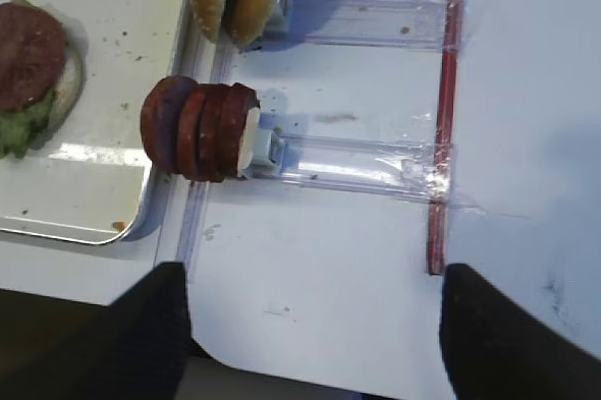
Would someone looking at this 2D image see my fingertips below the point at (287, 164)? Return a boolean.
True

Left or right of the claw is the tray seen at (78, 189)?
Left

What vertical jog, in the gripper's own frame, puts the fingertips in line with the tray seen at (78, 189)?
0.079 m down

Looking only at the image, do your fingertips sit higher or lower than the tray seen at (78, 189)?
Lower

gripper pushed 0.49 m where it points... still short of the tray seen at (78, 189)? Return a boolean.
False

